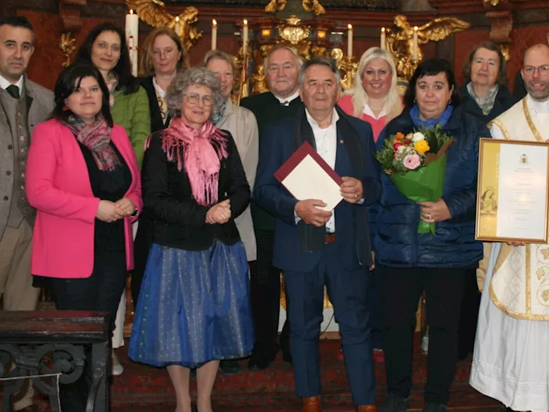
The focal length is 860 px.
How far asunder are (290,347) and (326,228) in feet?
2.04

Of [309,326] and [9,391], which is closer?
[9,391]

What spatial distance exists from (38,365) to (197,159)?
141 cm

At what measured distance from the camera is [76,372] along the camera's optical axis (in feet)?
9.35

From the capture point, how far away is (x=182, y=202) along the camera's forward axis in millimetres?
3926

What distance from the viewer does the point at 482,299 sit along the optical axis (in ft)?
14.6

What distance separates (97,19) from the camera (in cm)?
928

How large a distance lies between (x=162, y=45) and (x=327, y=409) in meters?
2.14

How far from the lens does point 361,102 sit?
496 centimetres

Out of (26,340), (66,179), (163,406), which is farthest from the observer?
(163,406)

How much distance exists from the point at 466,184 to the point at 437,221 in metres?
0.27

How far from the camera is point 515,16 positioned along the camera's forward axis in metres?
9.09

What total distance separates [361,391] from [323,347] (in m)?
1.21

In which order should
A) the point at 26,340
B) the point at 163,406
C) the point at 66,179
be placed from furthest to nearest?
the point at 163,406
the point at 66,179
the point at 26,340

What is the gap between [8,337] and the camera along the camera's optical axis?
9.22 ft

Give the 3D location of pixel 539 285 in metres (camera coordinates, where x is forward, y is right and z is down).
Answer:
(4.13, 1.29, 0.39)

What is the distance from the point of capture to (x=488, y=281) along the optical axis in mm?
4346

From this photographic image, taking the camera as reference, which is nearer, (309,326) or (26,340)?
(26,340)

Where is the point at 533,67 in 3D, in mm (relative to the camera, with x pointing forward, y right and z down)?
(4147, 1272, -681)

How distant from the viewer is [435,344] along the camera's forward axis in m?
4.25

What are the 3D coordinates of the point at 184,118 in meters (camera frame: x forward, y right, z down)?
(4.05, -0.42, -0.41)

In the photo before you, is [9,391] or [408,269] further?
[408,269]

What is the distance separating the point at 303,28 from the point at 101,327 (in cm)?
619
